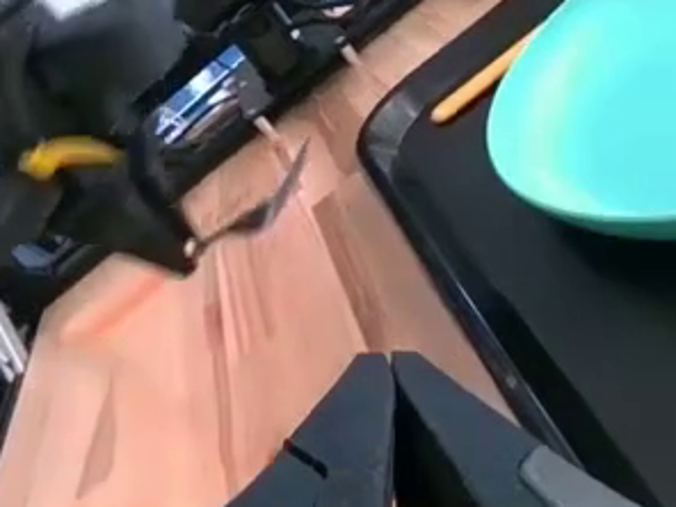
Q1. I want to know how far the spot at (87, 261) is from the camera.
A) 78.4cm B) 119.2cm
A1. A) 78.4cm

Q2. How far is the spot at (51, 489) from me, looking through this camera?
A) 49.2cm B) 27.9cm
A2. A) 49.2cm

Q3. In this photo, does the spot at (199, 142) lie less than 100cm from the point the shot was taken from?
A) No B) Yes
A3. B) Yes

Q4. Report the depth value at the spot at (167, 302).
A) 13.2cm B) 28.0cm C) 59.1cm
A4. C) 59.1cm

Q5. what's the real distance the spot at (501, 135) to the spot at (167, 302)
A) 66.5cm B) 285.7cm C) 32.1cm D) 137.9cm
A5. C) 32.1cm

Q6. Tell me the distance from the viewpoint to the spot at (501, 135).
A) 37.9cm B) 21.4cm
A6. A) 37.9cm

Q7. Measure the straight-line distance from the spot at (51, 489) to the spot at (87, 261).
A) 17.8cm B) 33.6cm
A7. B) 33.6cm

